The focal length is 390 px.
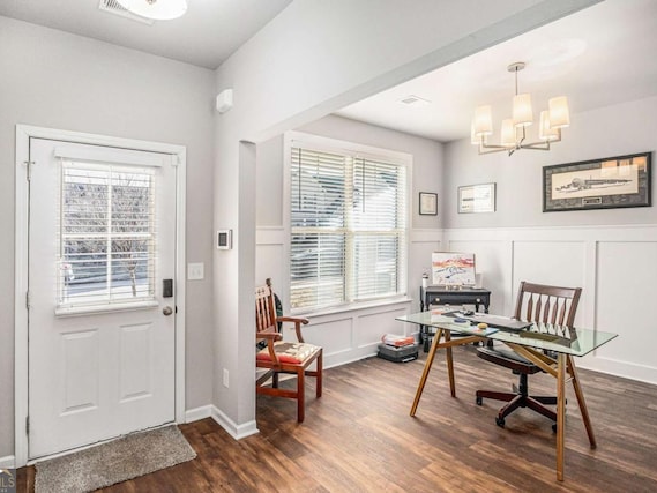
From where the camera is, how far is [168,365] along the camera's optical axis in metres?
2.84

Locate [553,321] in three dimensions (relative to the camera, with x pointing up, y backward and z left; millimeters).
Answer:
(-603, -3209, -1803)

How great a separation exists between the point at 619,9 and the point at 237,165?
249 centimetres

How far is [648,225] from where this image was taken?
391cm

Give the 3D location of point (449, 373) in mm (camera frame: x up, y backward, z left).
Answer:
(-1126, -3501, -1070)

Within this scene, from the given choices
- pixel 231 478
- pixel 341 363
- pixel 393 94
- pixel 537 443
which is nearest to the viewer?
pixel 231 478

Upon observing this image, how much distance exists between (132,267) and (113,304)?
28 cm

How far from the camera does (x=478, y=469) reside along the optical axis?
2.39 meters

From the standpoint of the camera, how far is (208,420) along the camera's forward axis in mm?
2948

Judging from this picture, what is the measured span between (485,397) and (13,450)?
11.0 feet

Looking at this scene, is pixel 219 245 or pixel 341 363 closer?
pixel 219 245

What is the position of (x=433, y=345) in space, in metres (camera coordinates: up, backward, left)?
(-0.79, -3.14, -0.83)

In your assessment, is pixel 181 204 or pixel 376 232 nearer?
pixel 181 204

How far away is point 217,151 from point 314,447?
2.24 metres

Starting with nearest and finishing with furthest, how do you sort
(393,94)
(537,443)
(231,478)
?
1. (231,478)
2. (537,443)
3. (393,94)

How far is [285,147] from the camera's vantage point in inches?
148

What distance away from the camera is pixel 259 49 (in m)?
2.49

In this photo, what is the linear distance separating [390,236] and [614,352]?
2597mm

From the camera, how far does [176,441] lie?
2.61m

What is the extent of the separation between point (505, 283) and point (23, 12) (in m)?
5.17

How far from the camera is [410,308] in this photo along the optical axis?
16.7 ft

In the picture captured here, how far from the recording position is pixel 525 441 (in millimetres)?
2738

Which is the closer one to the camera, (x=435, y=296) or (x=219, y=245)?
(x=219, y=245)
